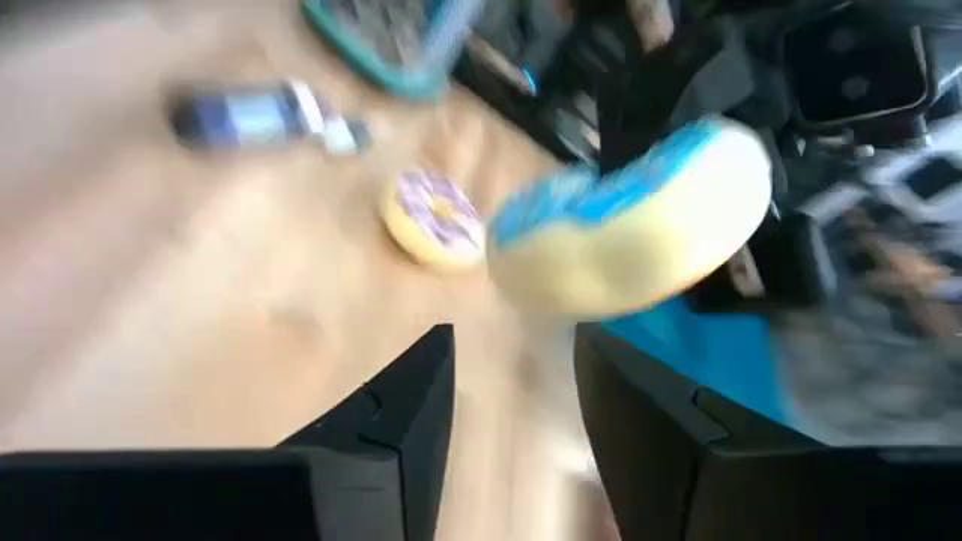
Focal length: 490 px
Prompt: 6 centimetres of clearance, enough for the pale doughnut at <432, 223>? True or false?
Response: false

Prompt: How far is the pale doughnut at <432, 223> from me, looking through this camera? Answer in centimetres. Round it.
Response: 36

